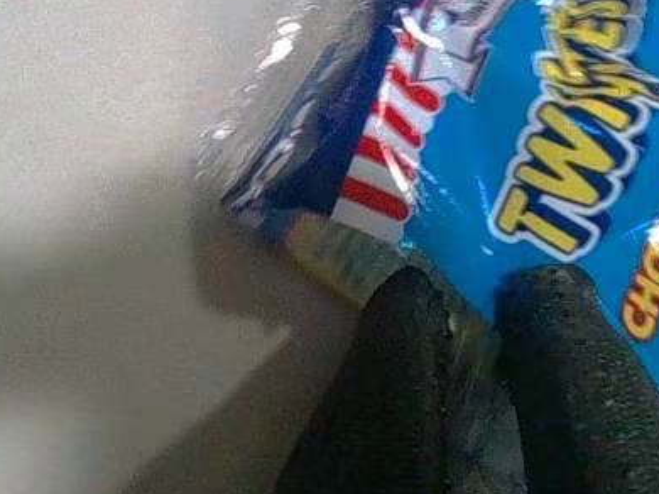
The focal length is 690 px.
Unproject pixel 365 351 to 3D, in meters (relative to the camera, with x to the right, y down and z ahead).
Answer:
(0.004, 0.011, 0.074)

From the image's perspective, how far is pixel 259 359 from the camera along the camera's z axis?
10.2cm

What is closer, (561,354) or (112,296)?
(561,354)

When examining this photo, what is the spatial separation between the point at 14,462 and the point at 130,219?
35 millimetres

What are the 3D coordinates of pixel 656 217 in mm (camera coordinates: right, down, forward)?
(55, -5, 109)

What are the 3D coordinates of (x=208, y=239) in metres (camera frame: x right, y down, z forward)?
(-0.017, -0.001, 0.103)

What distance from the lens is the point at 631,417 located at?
0.199ft

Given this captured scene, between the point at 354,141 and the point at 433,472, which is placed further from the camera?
the point at 354,141

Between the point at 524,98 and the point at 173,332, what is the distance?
0.068m

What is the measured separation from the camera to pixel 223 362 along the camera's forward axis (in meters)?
0.101

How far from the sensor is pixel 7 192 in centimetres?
9.8

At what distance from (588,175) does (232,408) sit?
0.066 m

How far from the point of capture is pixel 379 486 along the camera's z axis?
66mm

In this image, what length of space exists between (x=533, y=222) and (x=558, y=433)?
4.5 centimetres

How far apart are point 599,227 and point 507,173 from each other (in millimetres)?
17

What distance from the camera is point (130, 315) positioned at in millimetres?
97

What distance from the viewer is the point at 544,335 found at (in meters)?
0.072

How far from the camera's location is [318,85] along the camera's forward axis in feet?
0.334

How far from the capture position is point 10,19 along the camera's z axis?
0.106m
